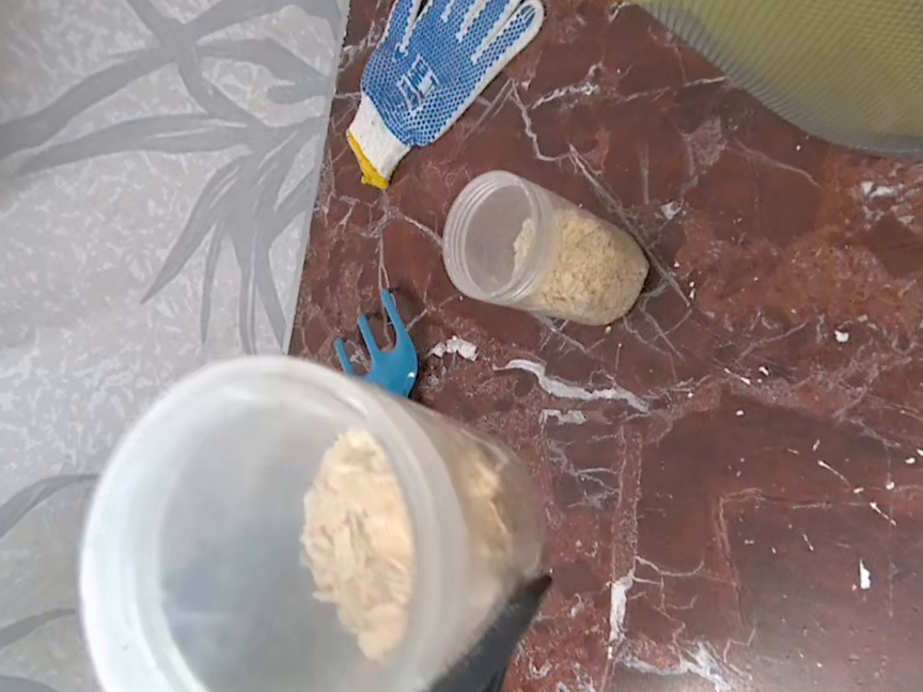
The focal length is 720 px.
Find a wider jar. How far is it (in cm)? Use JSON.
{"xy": [531, 254], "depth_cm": 36.5}
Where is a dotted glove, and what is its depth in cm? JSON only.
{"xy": [446, 45], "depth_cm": 58.2}
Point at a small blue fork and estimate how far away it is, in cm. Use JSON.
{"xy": [395, 365], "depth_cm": 57.1}
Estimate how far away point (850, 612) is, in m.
0.362
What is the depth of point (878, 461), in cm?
36.0
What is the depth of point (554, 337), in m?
0.496
